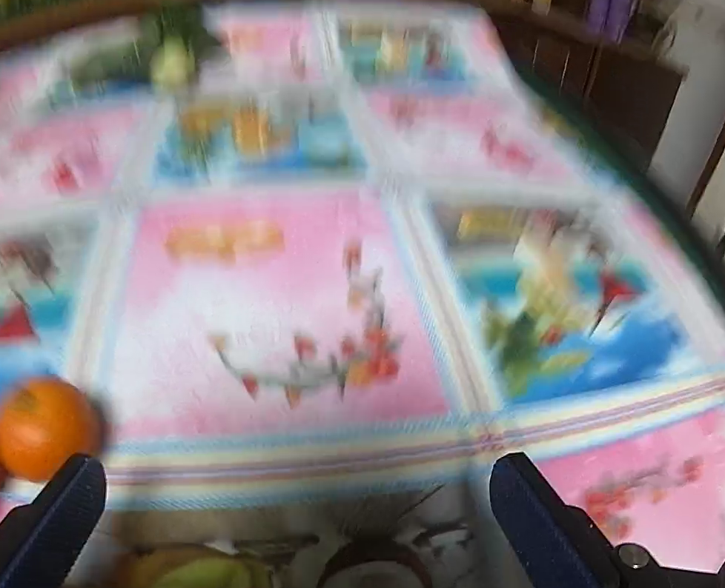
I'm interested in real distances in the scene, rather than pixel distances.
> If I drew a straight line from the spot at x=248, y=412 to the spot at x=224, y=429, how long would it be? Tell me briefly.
1.0 cm or so.
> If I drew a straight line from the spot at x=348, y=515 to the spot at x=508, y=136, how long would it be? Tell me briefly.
29.7 cm or so.
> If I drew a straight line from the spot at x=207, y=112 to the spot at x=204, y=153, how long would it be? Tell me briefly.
6.8 cm or so.
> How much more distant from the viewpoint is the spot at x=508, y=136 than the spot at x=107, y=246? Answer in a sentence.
Depth difference is 13.1 cm.
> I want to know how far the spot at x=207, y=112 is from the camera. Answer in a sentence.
I'd estimate 30.4 cm.
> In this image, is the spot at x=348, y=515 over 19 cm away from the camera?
no
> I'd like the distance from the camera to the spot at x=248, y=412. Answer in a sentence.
It's about 14.5 cm away.
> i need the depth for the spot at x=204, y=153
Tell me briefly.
Roughly 25.9 cm.
